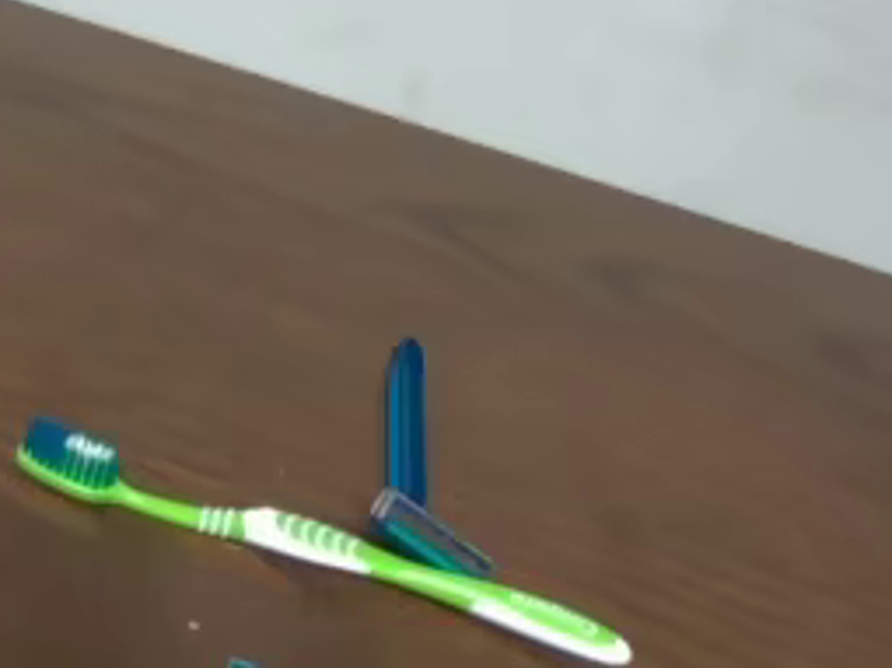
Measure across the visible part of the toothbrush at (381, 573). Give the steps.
Physical span ≈ 18.4 cm
Opposite edges: (24, 444), (626, 663)
Span in the image = sqrt((626 - 24)^2 + (663 - 444)^2) = 641 px
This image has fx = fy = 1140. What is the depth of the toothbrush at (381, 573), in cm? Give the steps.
Distance = focal length * physical span / span in the image = 1140 * 18.4 / 641 = 32.7 cm
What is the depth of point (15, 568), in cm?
30.3
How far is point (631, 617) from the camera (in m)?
0.35
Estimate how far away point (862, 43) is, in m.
0.55
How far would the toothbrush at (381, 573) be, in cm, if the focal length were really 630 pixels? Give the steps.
Distance = focal length * physical span / span in the image = 630 * 18.4 / 641 = 18.1 cm
